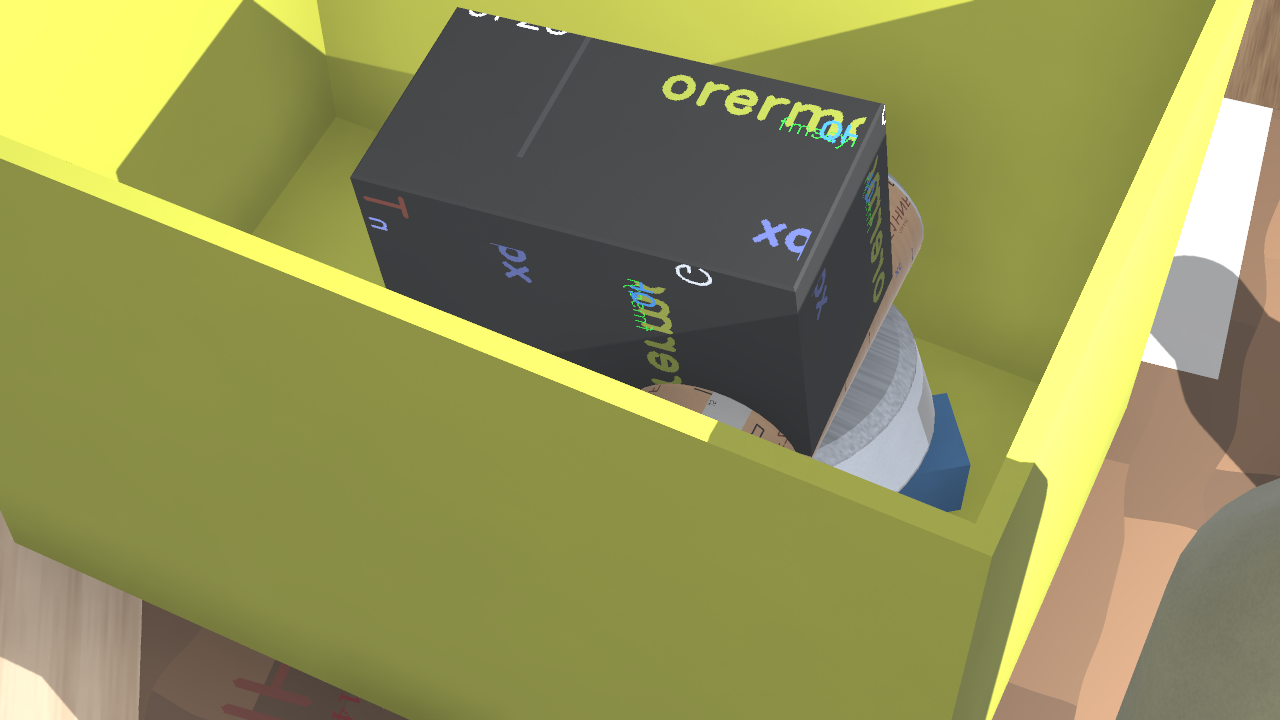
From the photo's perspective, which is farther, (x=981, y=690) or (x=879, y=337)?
(x=879, y=337)

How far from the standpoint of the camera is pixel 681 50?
2.349 ft

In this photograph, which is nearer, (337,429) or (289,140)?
(337,429)

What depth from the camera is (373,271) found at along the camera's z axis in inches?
31.21

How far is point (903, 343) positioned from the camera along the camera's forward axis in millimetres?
695

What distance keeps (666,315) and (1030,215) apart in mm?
148

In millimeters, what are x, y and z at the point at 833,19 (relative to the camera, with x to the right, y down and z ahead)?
(56, -98, 674)

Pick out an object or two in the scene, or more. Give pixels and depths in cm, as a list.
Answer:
- box (637, 213): 59.9 cm

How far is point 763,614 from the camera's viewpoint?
54.7cm

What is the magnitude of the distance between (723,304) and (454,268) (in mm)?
82

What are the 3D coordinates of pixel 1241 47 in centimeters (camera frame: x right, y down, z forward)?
(53.4, -27.8, 207.3)

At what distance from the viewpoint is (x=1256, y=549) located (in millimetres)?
441

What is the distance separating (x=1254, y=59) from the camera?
2065 millimetres

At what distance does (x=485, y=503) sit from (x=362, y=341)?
59 mm

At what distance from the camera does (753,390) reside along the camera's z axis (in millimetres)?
621

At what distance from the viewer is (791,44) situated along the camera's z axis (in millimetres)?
691

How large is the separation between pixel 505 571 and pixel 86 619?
0.625ft
